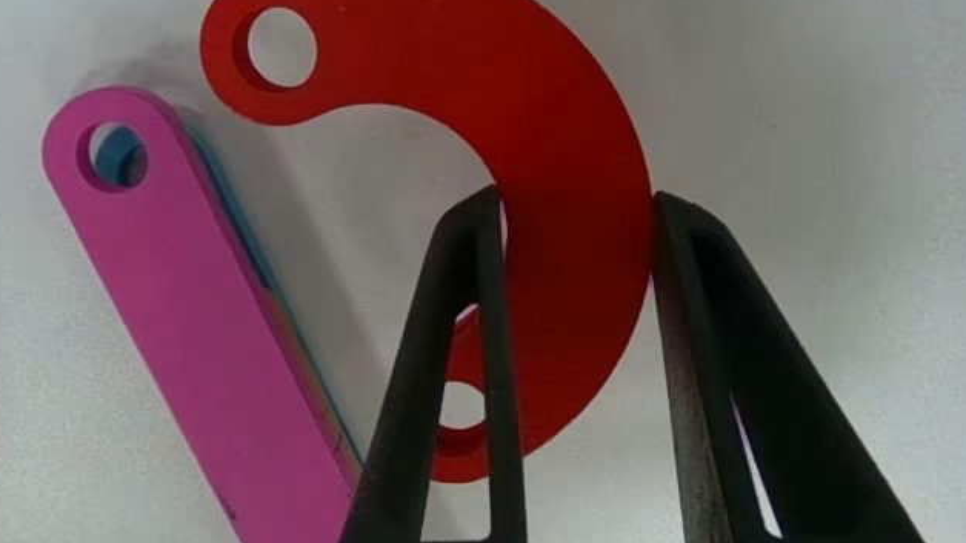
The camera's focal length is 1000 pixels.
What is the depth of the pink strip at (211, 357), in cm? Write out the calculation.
Actual size ≈ 2.1 cm
Endpoints: (159, 385), (287, 318)
Size in pixels = √((287 - 159)² + (385 - 318)²) = 144 px
Distance from the camera = focal length · actual size / size in pixels = 1000 · 2.1 / 144 = 14.6 cm
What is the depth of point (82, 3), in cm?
14.0
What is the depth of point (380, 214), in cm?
14.7
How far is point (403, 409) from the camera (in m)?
0.094
